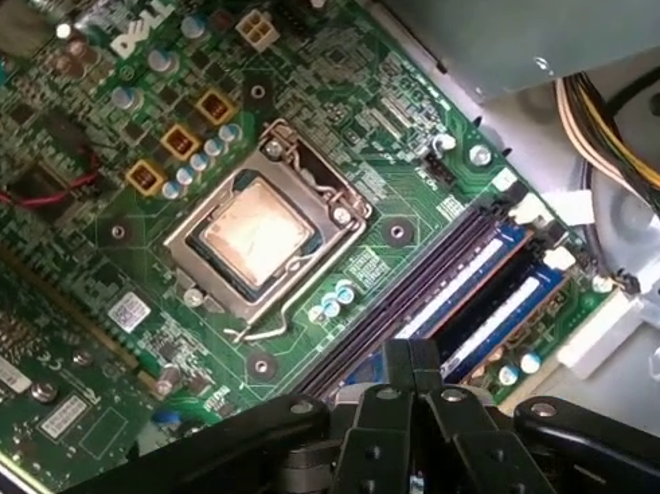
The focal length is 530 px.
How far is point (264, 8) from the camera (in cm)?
19.6
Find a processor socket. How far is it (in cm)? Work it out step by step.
Pixel: (285, 216)
Endpoints: (208, 294), (330, 165)
Span in the image = √((330 - 208)² + (294 - 165)²) = 178 px
Physical span ≈ 6.7 cm
Depth = focal length × physical span / span in the image = 530 × 6.7 / 178 = 19.9 cm
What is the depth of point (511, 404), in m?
0.23
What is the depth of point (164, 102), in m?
0.20
